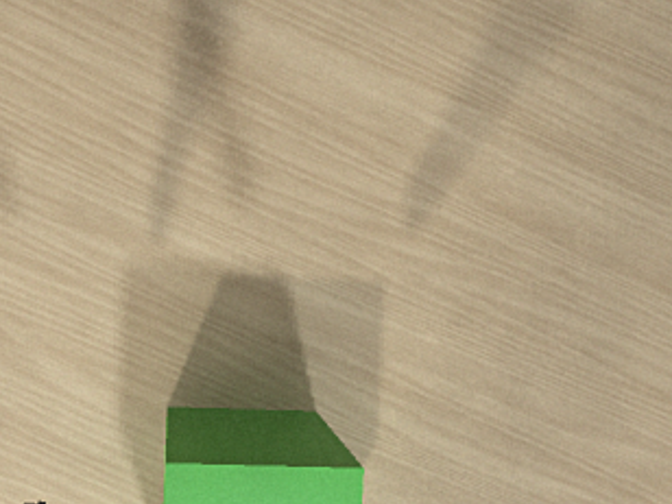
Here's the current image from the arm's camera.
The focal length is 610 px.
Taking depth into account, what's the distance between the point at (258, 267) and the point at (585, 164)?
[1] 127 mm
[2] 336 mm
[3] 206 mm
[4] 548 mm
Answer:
1
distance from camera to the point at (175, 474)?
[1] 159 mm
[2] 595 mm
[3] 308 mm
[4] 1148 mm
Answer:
1
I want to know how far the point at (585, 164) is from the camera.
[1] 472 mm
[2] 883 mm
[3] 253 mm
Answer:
3
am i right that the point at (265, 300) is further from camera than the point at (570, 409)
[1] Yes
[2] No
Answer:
2
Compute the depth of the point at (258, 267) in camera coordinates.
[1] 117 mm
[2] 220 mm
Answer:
2
